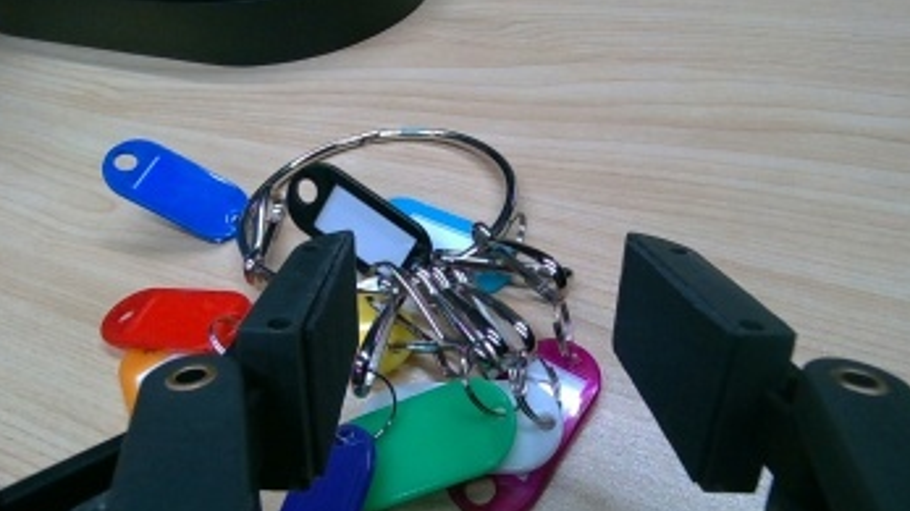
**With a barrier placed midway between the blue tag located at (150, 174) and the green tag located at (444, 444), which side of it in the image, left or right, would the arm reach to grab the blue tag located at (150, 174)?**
left

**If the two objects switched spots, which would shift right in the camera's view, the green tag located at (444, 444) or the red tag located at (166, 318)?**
the red tag

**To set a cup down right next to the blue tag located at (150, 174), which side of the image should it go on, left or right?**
left

